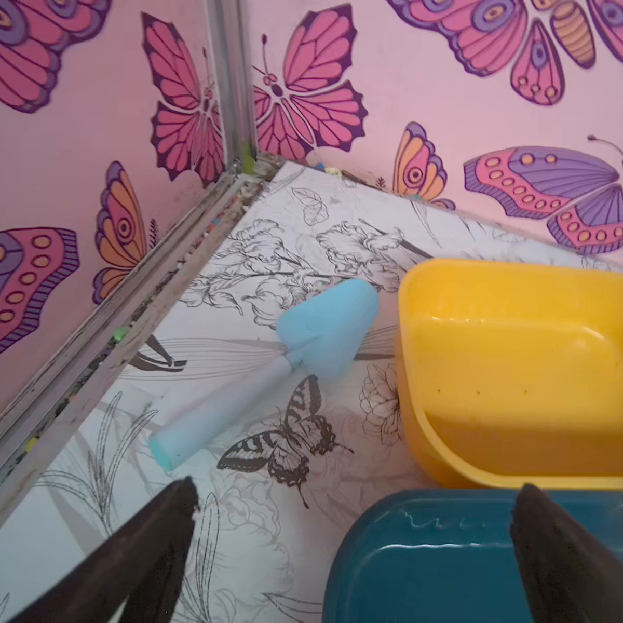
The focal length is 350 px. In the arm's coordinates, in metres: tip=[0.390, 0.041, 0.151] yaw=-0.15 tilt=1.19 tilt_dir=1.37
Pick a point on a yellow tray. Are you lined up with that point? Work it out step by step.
Yellow tray: pixel (564, 383)
Where the gripper would land if it went straight down: (326, 574)
Error right in the image ≈ 0.197 m
Error up in the image ≈ 0.126 m
Image right, in the arm's axes = (cos(yaw), sin(yaw)) = (cos(-0.15), sin(-0.15)) = (0.989, -0.149)
Image up, in the arm's axes = (-sin(yaw), cos(yaw)) = (0.149, 0.989)
Move = error right · image right + error up · image up = 0.197 · (0.989, -0.149) + 0.126 · (0.149, 0.989) = (0.214, 0.095) m
New position = tip + move = (0.390, 0.041) + (0.214, 0.095) = (0.604, 0.136) m
Distance to move = √(0.214² + 0.095²) = 0.234 m
Lined up (within 0.02 m)? 0.234 ≥ 0.02, so no
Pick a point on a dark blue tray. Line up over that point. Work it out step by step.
Dark blue tray: pixel (425, 563)
Where the gripper would land if it went straight down: (326, 574)
Error right in the image ≈ 0.059 m
Error up in the image ≈ 0.005 m
Image right, in the arm's axes = (cos(yaw), sin(yaw)) = (cos(-0.15), sin(-0.15)) = (0.989, -0.149)
Image up, in the arm's axes = (-sin(yaw), cos(yaw)) = (0.149, 0.989)
Move = error right · image right + error up · image up = 0.059 · (0.989, -0.149) + 0.005 · (0.149, 0.989) = (0.059, -0.004) m
New position = tip + move = (0.390, 0.041) + (0.059, -0.004) = (0.449, 0.037) m
Distance to move = √(0.059² + (-0.004)²) = 0.059 m
Lined up already (within 0.02 m)? 0.059 ≥ 0.02, so no
